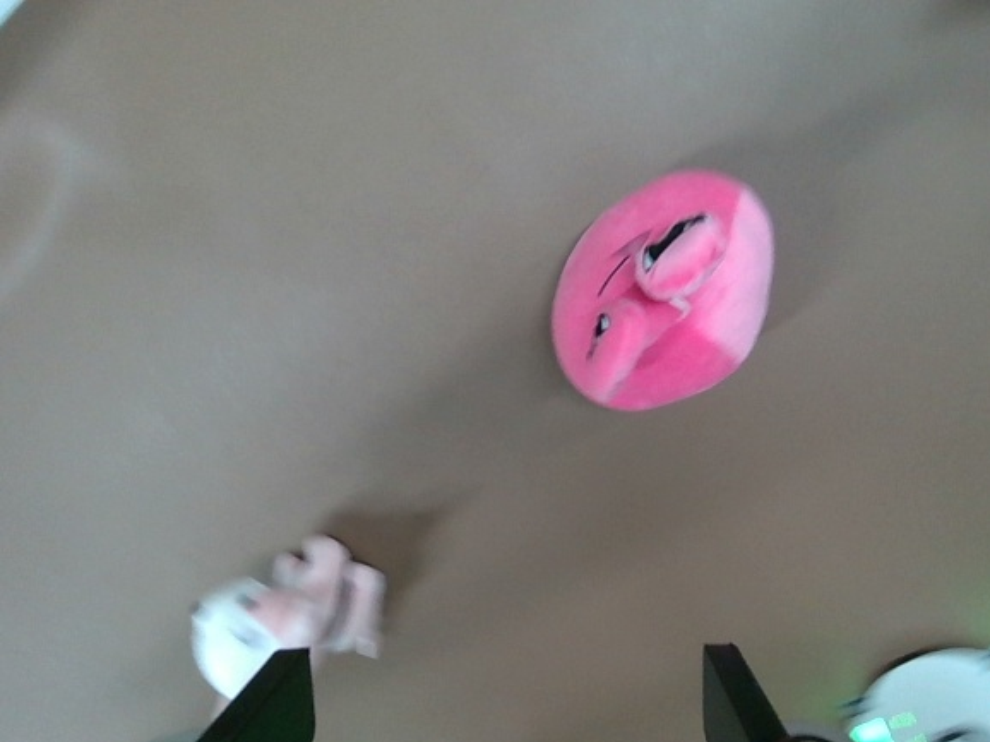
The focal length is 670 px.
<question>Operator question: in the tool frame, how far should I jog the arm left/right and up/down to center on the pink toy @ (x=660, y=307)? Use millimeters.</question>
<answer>Move 81 millimeters right and 97 millimeters up.</answer>
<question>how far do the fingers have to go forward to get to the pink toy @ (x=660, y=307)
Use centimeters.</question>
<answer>26.7 centimeters forward.</answer>
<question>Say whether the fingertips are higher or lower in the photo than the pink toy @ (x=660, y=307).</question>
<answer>In the photo, the fingertips appear lower than the pink toy @ (x=660, y=307).</answer>
